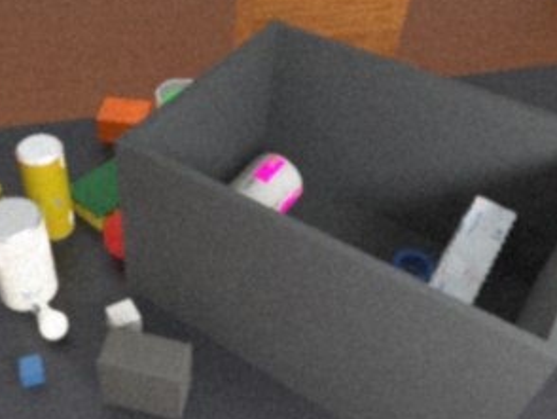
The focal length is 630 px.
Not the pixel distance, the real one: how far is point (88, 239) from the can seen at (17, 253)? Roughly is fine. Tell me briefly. Just about 6 in.
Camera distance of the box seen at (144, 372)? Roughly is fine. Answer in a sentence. I'd say 22 in.
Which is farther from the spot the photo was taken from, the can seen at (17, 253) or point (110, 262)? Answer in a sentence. Point (110, 262) sits farther back.
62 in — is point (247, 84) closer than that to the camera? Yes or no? yes
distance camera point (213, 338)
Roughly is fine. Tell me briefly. Around 27 in.
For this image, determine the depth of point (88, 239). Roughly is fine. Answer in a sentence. I'd say 30 in.
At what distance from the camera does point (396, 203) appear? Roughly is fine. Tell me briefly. 33 in.
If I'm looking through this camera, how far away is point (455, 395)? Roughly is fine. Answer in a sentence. That's 21 in.
